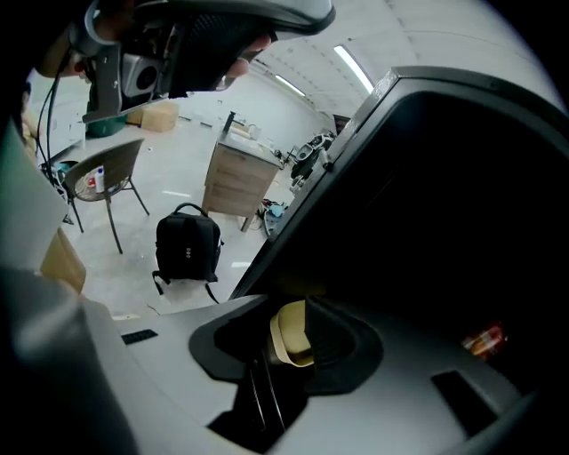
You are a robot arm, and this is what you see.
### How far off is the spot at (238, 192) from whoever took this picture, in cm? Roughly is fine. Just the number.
107

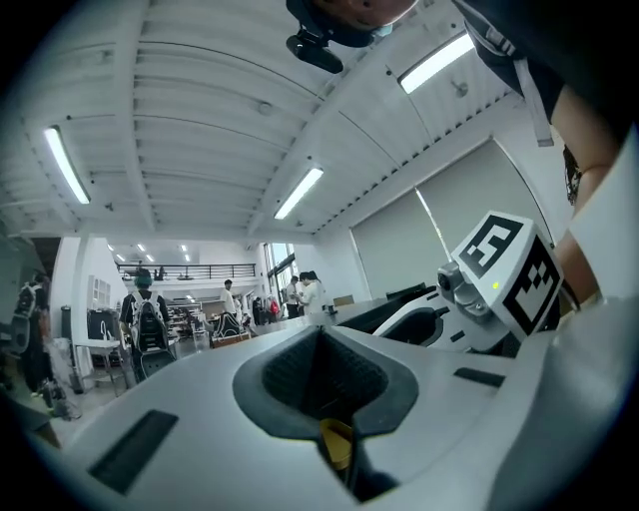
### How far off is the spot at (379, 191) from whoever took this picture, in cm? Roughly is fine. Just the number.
291

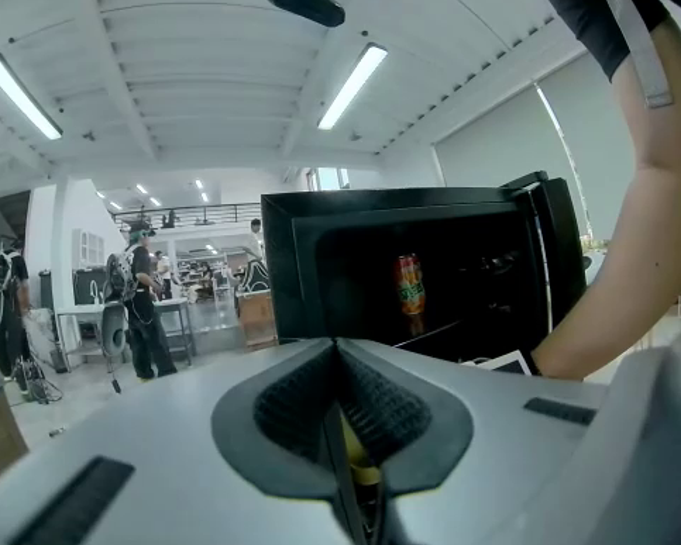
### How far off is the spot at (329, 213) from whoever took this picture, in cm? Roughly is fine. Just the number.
20

